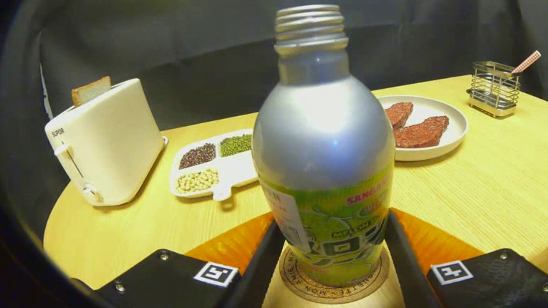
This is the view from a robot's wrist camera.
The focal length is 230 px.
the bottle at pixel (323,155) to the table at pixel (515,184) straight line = 26.7 centimeters
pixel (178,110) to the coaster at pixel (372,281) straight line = 56.8 centimeters
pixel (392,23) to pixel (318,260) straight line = 67.6 centimeters
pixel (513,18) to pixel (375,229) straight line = 109.1 centimeters
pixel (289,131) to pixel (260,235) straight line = 7.6 centimeters
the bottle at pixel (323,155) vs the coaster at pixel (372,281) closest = The bottle
